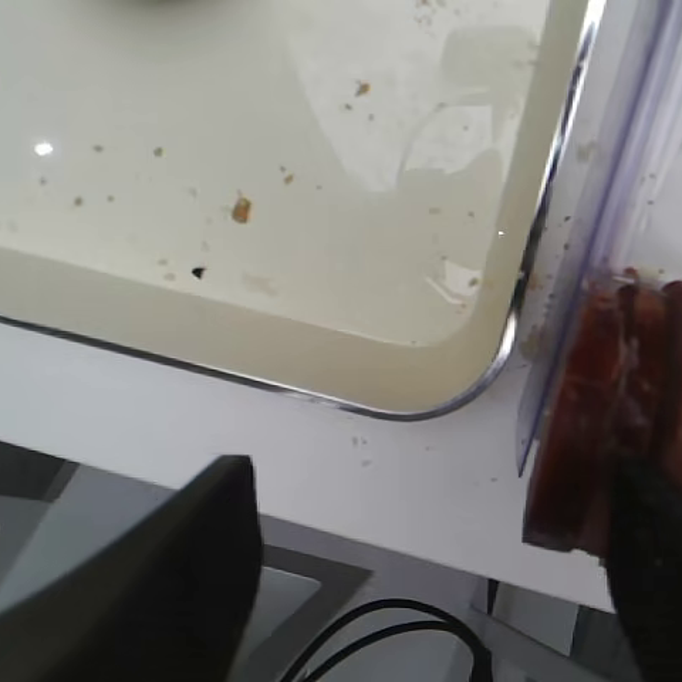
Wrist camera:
Lining up with the tray at pixel (283, 195) — what's the left/right and up/down move for the gripper (mm)? Number only. Count right and up as positive. Answer: [-40, 37]
how far away is the tray at pixel (283, 195) from the camera in this shot
Use mm. Number only. Answer: 187
